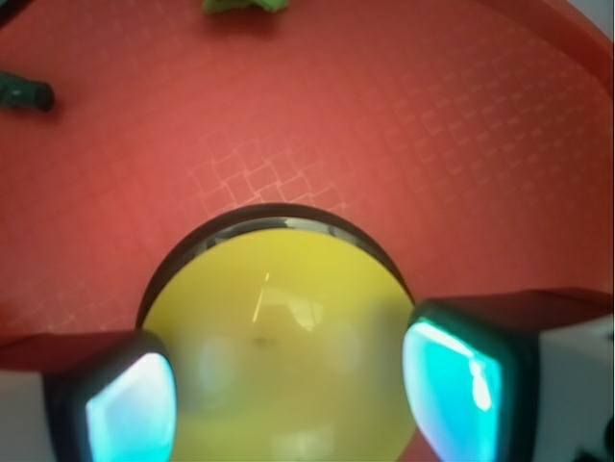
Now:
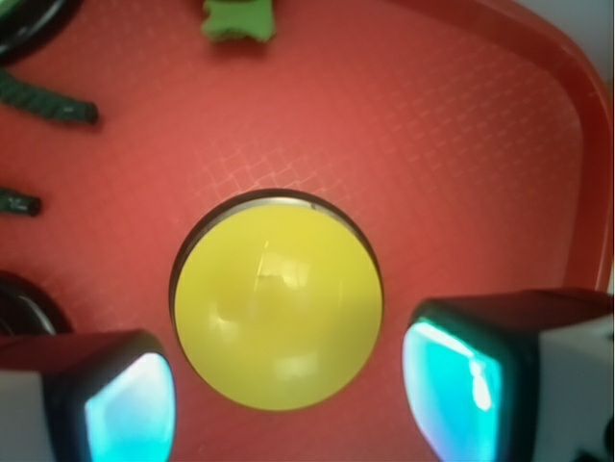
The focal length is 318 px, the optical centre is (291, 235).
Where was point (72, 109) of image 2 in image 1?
[21, 91]
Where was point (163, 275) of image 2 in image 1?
[131, 311]
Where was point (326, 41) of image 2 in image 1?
[350, 19]
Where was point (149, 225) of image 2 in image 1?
[114, 245]
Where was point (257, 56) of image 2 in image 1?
[263, 32]
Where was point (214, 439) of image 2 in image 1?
out of view
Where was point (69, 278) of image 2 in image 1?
[13, 309]
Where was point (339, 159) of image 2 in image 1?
[364, 166]
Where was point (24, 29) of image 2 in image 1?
out of view
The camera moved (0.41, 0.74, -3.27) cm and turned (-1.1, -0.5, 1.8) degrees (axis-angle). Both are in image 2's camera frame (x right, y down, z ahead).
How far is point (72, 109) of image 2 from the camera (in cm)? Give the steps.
Same point in image 1: (21, 91)
Lens distortion: too large to triangulate
Depth by eye ≈ 12.2 cm
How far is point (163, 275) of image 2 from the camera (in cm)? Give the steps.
Same point in image 1: (131, 311)
Lens distortion: small
Without the rotation = (131, 311) rotated by (1.1, 0.5, -1.8) degrees = (138, 309)
Disparity in y = 309 - 275 = 34 px
Pixels from centre = 309 - 235 = 74 px
Depth = (focal length · move down - pixels from centre · move ahead) / disparity = (318 · 0.74 - 74 · (-3.27)) / 34 = (235.32 - (-241.98)) / 34 = 477.3 / 34 = 14.0 cm
